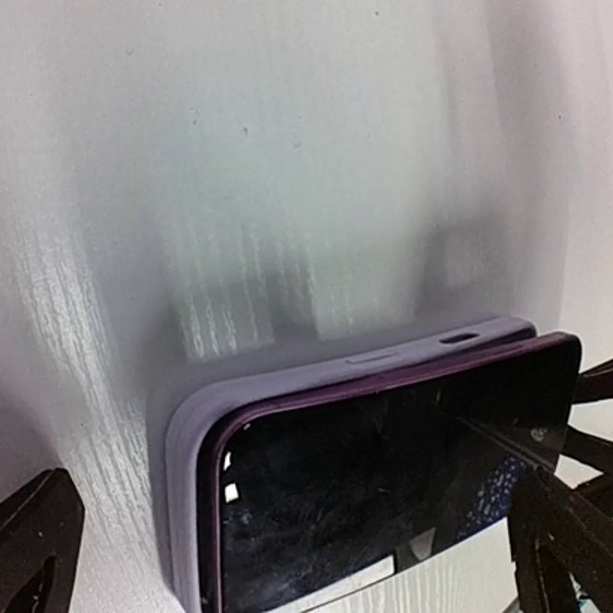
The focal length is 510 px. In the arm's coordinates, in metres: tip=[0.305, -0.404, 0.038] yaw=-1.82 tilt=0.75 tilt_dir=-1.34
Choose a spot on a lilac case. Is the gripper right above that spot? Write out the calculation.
Lilac case: at (215, 402)
Spot straight below the gripper: (253, 481)
Offset right in the image ≈ -0.003 m
Offset up in the image ≈ 0.017 m
Image right, in the arm's axes = (cos(yaw), sin(yaw)) = (cos(-1.82), sin(-1.82)) = (-0.247, -0.969)
Image up, in the arm's axes = (-sin(yaw), cos(yaw)) = (0.969, -0.247)
Move = offset right · image right + offset up · image up = -0.003 · (-0.247, -0.969) + 0.017 · (0.969, -0.247) = (0.017, -0.001) m
Target = tip + move = (0.305, -0.404) + (0.017, -0.001) = (0.322, -0.405) m
Length of the move = √(0.017² + (-0.001)²) = 0.017 m
Lined up (within 0.02 m)? 0.017 < 0.02, so yes
